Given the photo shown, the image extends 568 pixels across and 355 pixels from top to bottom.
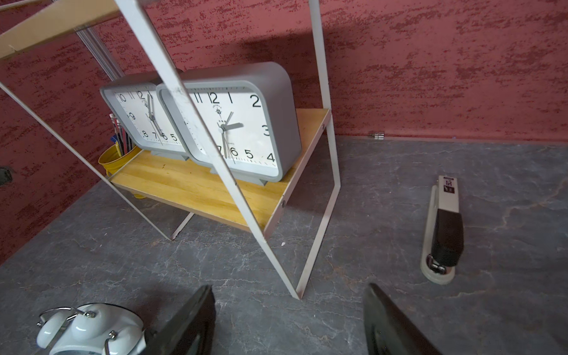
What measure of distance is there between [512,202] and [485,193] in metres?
0.031

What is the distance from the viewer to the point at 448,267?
0.276 metres

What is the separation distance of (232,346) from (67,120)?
76.7cm

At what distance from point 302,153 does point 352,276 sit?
0.600 ft

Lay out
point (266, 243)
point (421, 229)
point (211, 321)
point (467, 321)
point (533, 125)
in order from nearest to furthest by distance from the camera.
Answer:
point (211, 321) → point (266, 243) → point (467, 321) → point (421, 229) → point (533, 125)

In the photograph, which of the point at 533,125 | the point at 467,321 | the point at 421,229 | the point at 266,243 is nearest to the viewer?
the point at 266,243

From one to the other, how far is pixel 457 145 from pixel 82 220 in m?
0.881

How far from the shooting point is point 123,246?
1.502 ft

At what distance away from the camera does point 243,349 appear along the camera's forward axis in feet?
0.918

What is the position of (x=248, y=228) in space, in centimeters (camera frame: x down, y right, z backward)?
(4.5, -3.4, -20.6)

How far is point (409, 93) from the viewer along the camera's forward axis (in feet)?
1.418

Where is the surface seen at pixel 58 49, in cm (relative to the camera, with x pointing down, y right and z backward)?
(-33.5, -63.5, -60.2)

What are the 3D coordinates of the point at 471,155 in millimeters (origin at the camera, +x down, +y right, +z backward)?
(-37, 345, -390)

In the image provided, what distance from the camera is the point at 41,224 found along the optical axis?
2.010 ft

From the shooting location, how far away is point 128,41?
0.628 m

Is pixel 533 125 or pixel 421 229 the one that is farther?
pixel 533 125

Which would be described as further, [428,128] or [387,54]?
[428,128]

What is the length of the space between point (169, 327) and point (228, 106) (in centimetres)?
17.6

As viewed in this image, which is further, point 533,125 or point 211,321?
point 533,125

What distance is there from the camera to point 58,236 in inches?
21.11

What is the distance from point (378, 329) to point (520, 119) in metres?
0.532

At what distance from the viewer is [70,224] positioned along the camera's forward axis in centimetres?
55.8

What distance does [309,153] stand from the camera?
0.259 meters
